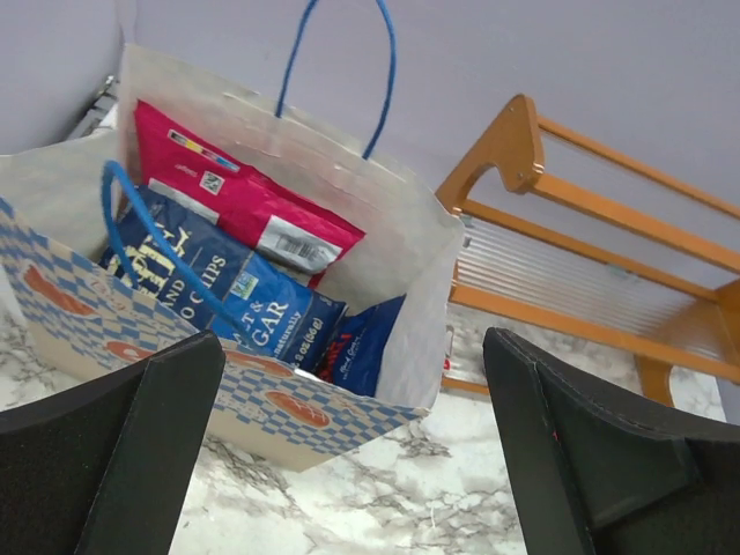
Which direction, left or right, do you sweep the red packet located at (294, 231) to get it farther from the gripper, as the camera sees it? left
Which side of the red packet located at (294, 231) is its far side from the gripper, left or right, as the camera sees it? left
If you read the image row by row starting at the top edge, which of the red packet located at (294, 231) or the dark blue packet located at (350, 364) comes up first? the red packet
